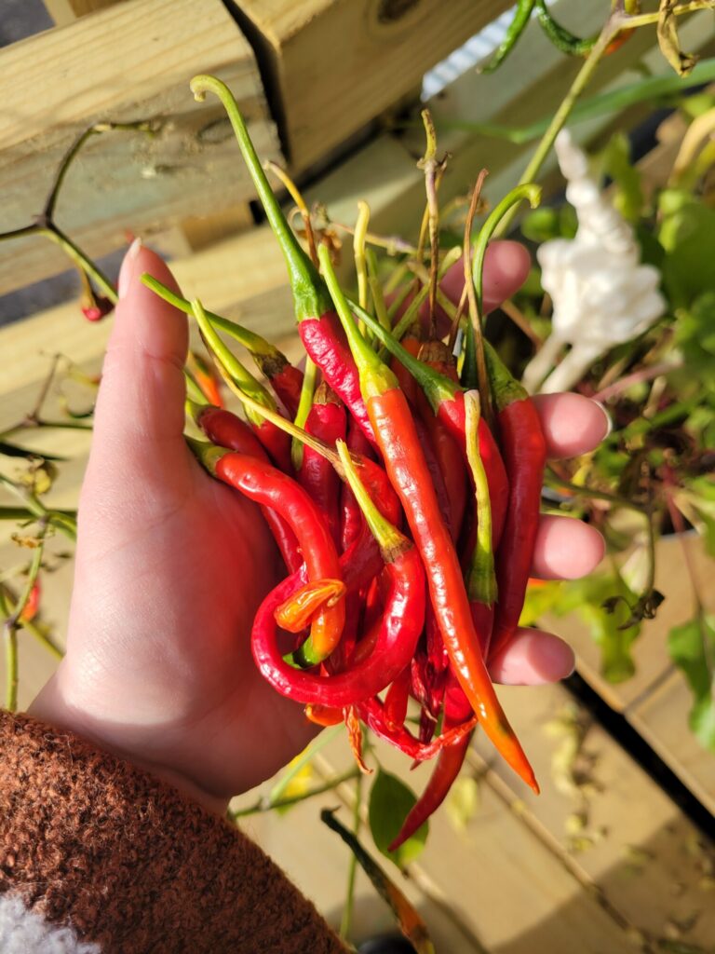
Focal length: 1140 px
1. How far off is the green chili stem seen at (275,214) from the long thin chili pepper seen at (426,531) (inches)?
4
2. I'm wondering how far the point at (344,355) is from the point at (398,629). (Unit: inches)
3
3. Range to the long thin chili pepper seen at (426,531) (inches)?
13
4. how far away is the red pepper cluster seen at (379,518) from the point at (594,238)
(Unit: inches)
4
